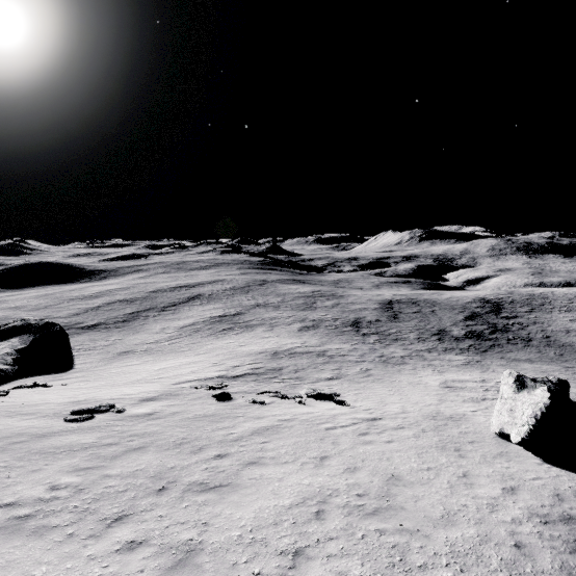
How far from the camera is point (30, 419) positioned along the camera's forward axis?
14.4 meters

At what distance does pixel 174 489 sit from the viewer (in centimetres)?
879

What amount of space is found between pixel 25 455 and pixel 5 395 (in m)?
13.5

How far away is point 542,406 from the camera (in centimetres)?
1090

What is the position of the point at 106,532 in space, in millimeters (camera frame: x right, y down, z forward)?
(-3834, 5198, 7072)

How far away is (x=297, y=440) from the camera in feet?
39.8

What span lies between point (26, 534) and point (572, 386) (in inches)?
1355

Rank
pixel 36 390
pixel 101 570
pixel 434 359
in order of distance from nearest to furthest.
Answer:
pixel 101 570
pixel 36 390
pixel 434 359

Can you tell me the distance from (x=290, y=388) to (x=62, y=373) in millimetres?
24221

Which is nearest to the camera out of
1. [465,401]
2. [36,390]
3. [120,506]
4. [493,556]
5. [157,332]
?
[493,556]

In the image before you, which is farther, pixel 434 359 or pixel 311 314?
pixel 311 314

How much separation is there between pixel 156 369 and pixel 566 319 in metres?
59.4

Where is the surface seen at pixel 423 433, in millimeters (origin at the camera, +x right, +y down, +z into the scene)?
(5242, 5645, 12954)

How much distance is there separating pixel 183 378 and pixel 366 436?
16477 millimetres

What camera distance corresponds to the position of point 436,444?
11851mm

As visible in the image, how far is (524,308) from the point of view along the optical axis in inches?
2314

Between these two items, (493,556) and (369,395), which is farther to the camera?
(369,395)

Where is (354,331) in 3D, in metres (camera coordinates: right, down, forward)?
(9.14, 6.12, 46.17)

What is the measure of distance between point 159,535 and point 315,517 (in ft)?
11.1

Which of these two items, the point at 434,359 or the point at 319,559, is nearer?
the point at 319,559

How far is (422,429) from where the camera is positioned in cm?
1330

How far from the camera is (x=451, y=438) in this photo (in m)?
12.5

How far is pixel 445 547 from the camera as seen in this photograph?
6847mm
